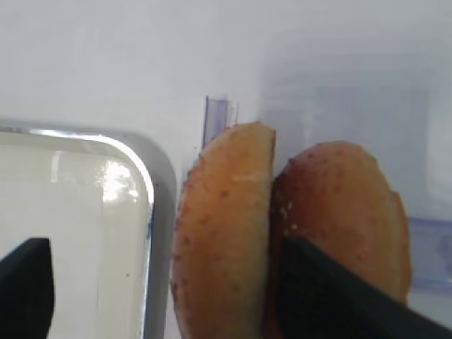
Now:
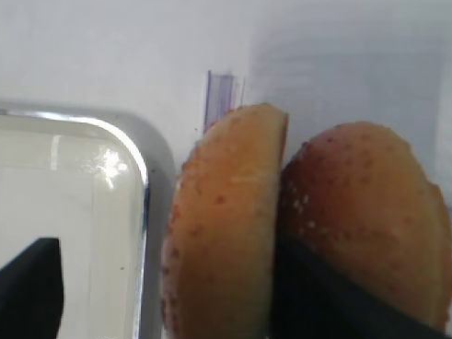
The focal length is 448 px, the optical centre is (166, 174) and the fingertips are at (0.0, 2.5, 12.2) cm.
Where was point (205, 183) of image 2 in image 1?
[211, 182]
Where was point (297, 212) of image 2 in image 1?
[283, 217]
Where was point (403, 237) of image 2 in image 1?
[368, 234]
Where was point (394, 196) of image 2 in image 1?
[361, 201]
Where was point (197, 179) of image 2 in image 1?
[204, 179]
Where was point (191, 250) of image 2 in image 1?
[200, 236]
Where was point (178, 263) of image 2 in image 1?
[189, 249]
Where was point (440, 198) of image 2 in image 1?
[399, 203]
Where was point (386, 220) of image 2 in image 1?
[354, 221]
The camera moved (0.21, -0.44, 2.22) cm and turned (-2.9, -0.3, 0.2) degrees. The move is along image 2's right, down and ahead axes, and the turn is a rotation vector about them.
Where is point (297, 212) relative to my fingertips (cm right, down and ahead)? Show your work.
In image 1: (283, 217)
Lens distortion: small
With the camera's turn undone = (283, 217) rotated by (2.9, 0.3, -0.2) degrees = (285, 194)
Parallax in y = 194 - 212 = -18 px
Pixels from centre = 194 - 174 = 20 px
Depth = (focal length * move down - pixels from centre * move ahead) / parallax = (448 * (-0.44) - 20 * 2.22) / (-18) = (-197.12 - 44.4) / (-18) = -241.52 / (-18) = 13.4 cm
Right of the camera = (x - centre x) * depth / focal length = (297 - 166) * 13.4 / 448 = 3.9 cm
Down from the camera = (y - centre y) * depth / focal length = (212 - 174) * 13.4 / 448 = 1.1 cm
From the fingertips = (right, down, depth) - fingertips = (3.9, 1.1, 13.4) - (0.0, 2.5, 12.2) = (3.9, -1.4, 1.2) cm
Between the fingers? no
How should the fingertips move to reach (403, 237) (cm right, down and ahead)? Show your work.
In image 1: (368, 234)
Lens distortion: small
With the camera's turn undone = (368, 234) rotated by (2.9, 0.3, -0.2) degrees = (370, 210)
Parallax in x = 370 - 403 = -33 px
Pixels from centre = 370 - 166 = 204 px
Depth = (focal length * move right - pixels from centre * move ahead) / parallax = (448 * 0.21 - 204 * 2.22) / (-33) = (94.08 - 452.88) / (-33) = -358.8 / (-33) = 10.9 cm
Right of the camera = (x - centre x) * depth / focal length = (403 - 166) * 10.9 / 448 = 5.8 cm
Down from the camera = (y - centre y) * depth / focal length = (237 - 174) * 10.9 / 448 = 1.5 cm
From the fingertips = (right, down, depth) - fingertips = (5.8, 1.5, 10.9) - (0.0, 2.5, 12.2) = (5.8, -1.0, -1.3) cm
Between the fingers? no
